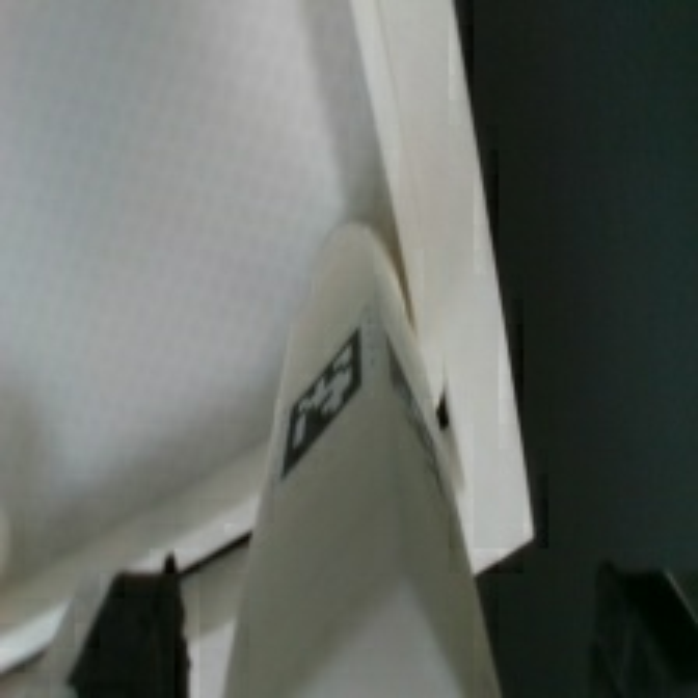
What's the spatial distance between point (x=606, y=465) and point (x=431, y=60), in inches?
The distance is about 4.9 in.

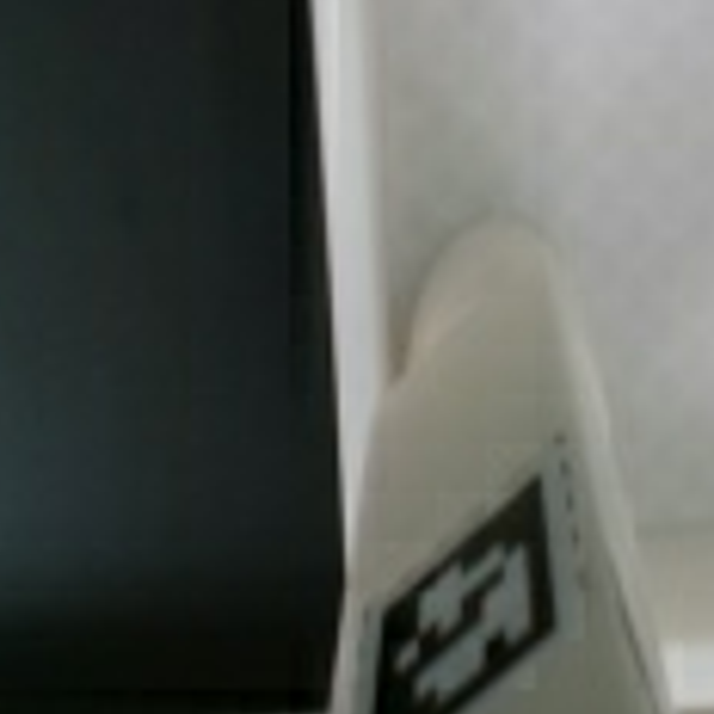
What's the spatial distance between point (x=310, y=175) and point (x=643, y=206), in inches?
The distance is about 2.3 in.

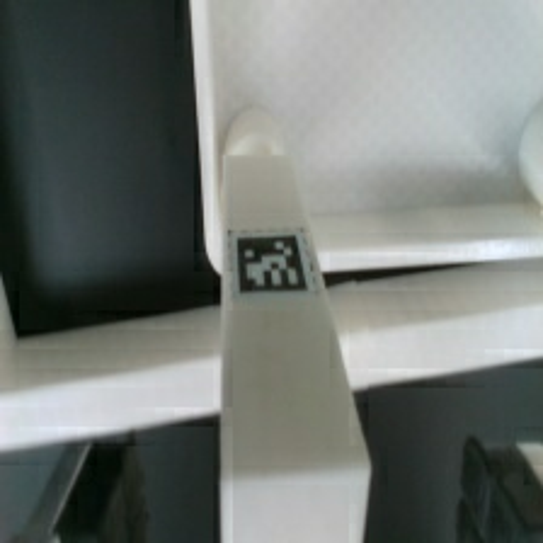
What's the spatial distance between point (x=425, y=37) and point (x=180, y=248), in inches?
The distance is about 5.7 in.

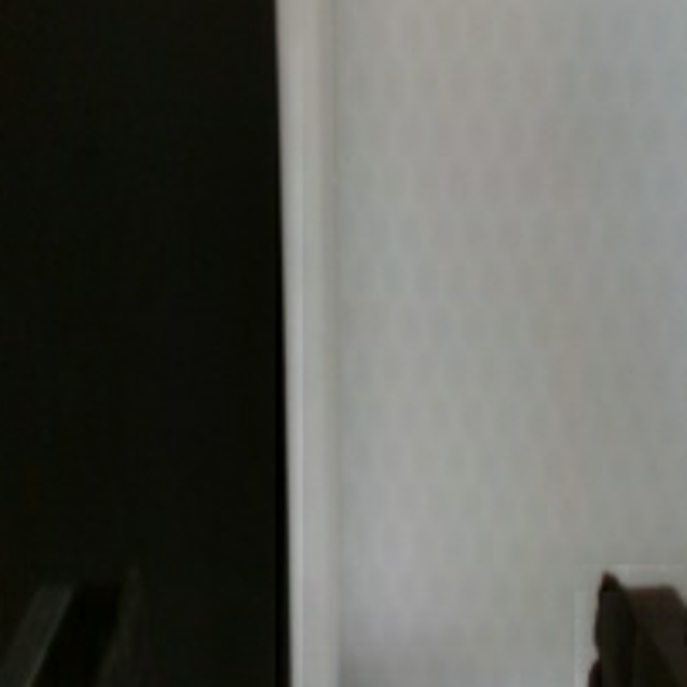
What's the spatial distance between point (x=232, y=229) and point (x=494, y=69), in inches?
The distance is about 2.4 in.

